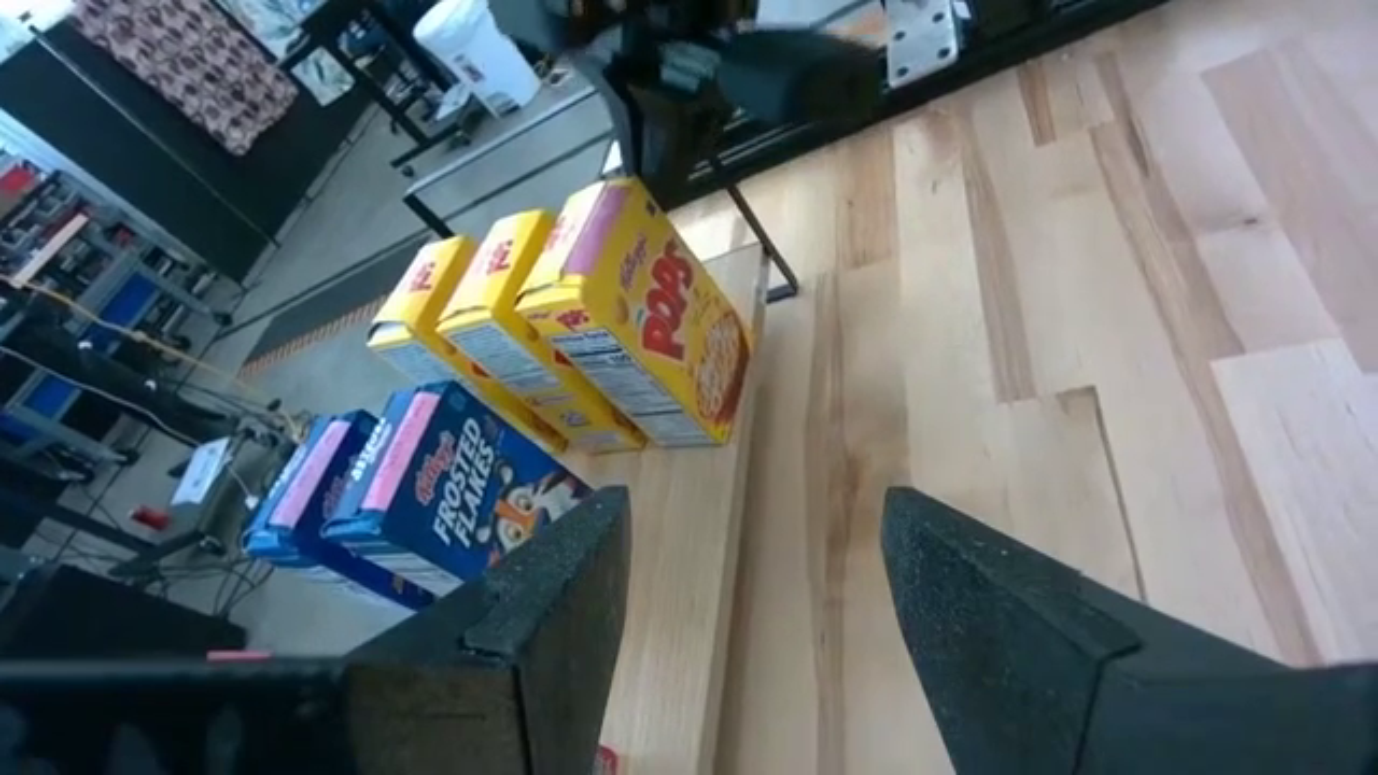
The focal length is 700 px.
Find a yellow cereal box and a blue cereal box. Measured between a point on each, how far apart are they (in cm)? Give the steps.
Yellow cereal box: pixel (625, 302), depth ≈ 30.5 cm
Blue cereal box: pixel (285, 541), depth ≈ 29.6 cm
Difference in the image plane ≈ 17.8 cm
Depth difference = 30.5 - 29.6 = 0.9 cm
Distance = √(difference in the image plane² + depth difference²) = √(17.8² + 0.9²) = 17.8 cm
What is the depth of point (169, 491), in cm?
316.4
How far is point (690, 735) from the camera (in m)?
0.278
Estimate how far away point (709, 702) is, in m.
0.284
